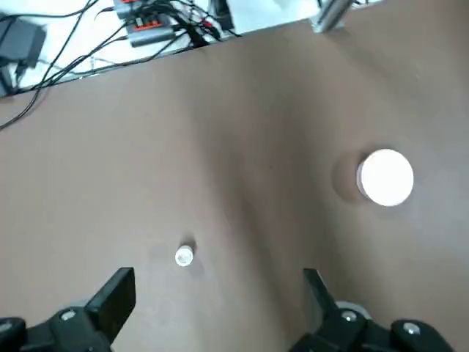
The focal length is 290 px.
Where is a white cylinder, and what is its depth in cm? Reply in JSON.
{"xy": [385, 177], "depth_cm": 60.4}
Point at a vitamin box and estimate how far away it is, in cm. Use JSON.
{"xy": [183, 255], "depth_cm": 54.9}
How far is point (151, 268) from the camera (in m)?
0.581
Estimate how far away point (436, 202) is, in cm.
65.7
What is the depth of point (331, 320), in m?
0.094
